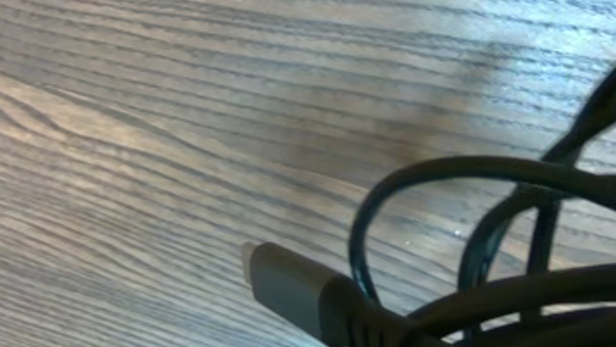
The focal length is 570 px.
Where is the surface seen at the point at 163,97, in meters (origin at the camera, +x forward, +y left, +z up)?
(0.222, 0.054, 0.028)

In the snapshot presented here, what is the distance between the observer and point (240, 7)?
21.2 centimetres

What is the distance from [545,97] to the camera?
0.202 m

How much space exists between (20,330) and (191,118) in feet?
0.408

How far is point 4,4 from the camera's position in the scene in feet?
0.736

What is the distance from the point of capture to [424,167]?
0.208 metres

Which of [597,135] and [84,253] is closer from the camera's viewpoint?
[597,135]

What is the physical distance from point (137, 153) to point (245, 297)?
0.234ft

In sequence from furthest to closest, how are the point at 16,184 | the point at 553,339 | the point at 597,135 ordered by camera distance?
the point at 16,184
the point at 597,135
the point at 553,339

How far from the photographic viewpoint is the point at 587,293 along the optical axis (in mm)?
80

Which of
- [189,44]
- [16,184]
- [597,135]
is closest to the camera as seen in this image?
[597,135]

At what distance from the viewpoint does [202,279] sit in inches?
9.20

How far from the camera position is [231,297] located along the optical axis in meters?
0.233

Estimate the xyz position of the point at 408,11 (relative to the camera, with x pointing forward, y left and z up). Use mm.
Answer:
(204, -36, 56)

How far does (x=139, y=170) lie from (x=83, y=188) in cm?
2.5

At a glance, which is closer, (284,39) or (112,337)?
(284,39)

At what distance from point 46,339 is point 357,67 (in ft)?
0.580

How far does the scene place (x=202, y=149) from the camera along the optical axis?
0.224 meters

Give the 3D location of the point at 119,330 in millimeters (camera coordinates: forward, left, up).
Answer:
(243, 80, -67)

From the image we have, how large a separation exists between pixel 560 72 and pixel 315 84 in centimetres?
8.8

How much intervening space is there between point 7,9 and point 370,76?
0.138 meters

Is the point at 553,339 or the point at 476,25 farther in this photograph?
the point at 476,25

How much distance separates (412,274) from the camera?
221mm
